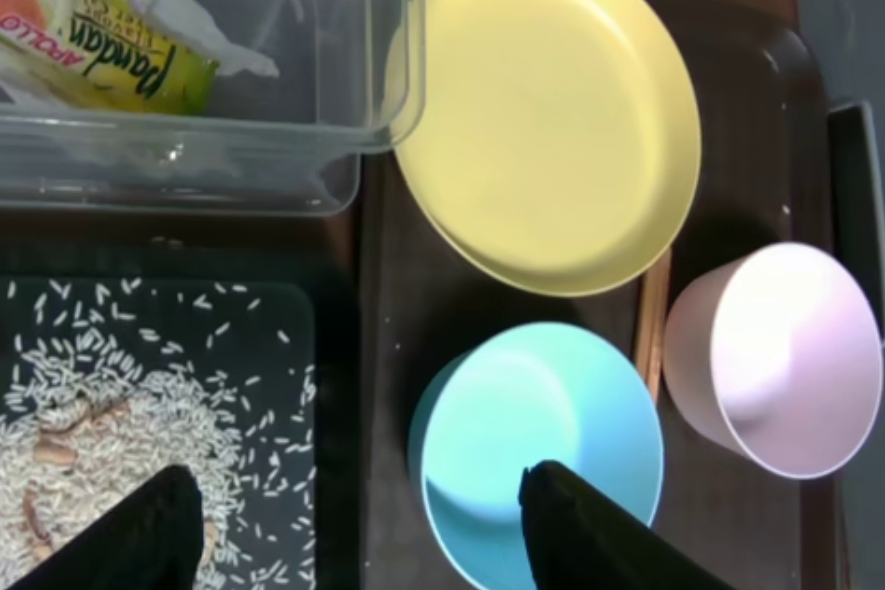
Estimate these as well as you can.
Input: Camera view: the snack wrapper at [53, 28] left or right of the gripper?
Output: Left for the snack wrapper at [53, 28].
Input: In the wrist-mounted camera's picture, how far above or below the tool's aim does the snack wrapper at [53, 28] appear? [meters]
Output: Move 0.058 metres up.
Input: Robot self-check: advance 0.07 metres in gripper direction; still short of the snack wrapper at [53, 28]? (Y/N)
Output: Y
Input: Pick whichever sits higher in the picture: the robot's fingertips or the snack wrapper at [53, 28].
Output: The snack wrapper at [53, 28] is higher in the picture.
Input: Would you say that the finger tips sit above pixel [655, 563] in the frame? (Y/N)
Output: Y.
